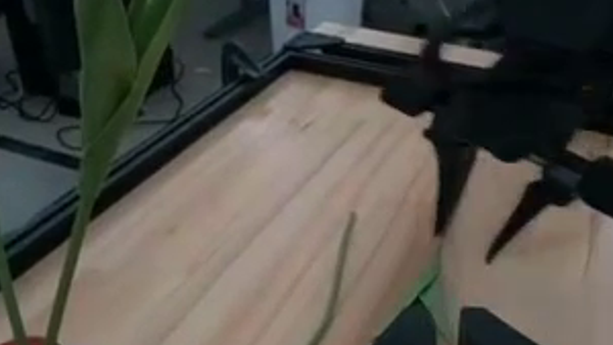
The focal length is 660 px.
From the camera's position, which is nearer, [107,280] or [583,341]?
[583,341]

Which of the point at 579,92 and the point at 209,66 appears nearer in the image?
the point at 579,92

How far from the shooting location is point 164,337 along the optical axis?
0.45m

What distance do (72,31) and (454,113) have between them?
2.33 m

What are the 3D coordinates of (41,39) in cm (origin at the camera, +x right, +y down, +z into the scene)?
(-93.2, -46.7, 253.9)

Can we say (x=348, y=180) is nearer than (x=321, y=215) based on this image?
No

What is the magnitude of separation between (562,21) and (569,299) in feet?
0.78

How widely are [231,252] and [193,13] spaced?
325.4 cm

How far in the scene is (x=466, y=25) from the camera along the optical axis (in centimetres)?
35.8

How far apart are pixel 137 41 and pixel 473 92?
0.21m

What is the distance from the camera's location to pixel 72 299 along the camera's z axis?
1.592ft

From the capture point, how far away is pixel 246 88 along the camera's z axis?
2.520ft

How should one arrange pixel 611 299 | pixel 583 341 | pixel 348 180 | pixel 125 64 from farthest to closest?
1. pixel 348 180
2. pixel 611 299
3. pixel 583 341
4. pixel 125 64

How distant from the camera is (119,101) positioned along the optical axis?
0.23 meters

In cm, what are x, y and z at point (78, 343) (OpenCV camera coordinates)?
(-14.8, 11.3, 44.7)

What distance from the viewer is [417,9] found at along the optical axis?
3419 millimetres

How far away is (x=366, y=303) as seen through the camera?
0.47 meters

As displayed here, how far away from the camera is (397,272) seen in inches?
19.83

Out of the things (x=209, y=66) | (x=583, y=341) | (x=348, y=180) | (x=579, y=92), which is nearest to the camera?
(x=579, y=92)

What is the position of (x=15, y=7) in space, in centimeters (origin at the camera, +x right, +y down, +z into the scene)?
(-102.8, -58.5, 256.3)

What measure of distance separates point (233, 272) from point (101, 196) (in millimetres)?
146

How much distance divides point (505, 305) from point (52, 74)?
2442mm

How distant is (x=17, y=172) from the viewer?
7.401 ft
